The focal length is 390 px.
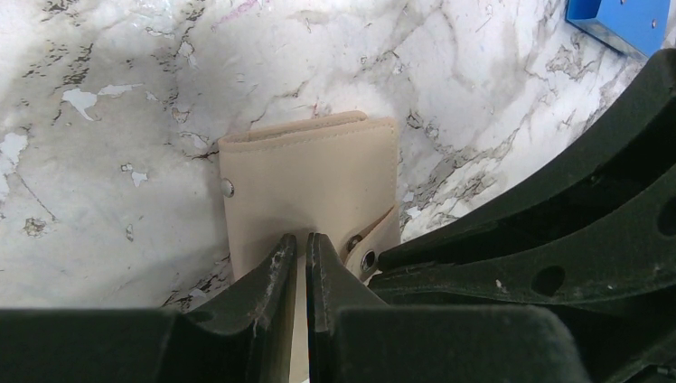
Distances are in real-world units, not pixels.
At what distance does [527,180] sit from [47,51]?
0.478 feet

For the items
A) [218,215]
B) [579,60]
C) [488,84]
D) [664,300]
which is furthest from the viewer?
[579,60]

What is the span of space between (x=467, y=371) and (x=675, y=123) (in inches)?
3.67

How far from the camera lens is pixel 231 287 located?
0.091 m

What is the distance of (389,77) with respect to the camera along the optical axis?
18.6 centimetres

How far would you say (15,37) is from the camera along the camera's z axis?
0.096 metres

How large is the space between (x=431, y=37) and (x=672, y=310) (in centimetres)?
15.6

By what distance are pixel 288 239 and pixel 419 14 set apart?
13.0cm

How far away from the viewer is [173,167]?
12.9 centimetres

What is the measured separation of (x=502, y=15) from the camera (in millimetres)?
236

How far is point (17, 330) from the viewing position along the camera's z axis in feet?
0.104

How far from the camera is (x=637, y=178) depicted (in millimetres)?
103

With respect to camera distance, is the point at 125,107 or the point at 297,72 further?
the point at 297,72

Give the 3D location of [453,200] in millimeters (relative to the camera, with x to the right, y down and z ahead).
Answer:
(70, 5, 243)

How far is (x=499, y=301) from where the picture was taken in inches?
4.63

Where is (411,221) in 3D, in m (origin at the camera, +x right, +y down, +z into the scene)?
(0.041, 0.017, 0.220)

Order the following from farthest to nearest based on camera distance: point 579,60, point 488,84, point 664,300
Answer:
point 579,60 > point 488,84 > point 664,300

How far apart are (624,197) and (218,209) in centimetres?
12.6

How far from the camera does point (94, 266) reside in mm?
119

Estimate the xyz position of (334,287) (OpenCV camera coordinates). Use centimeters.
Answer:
(-0.1, 2.2, 9.1)

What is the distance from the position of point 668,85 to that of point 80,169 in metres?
0.152

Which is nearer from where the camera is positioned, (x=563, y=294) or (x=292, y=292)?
(x=563, y=294)

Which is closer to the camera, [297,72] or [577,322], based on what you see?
[577,322]
